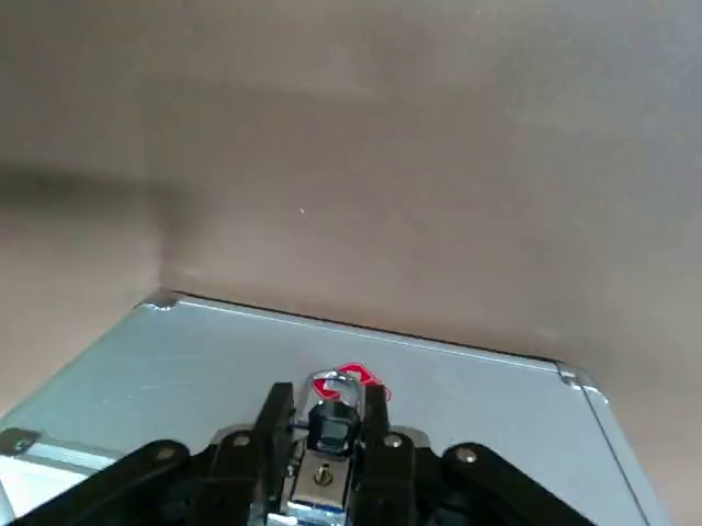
The distance from the fingertips to the small latch fitting at (x=332, y=416) is 2.4 centimetres.
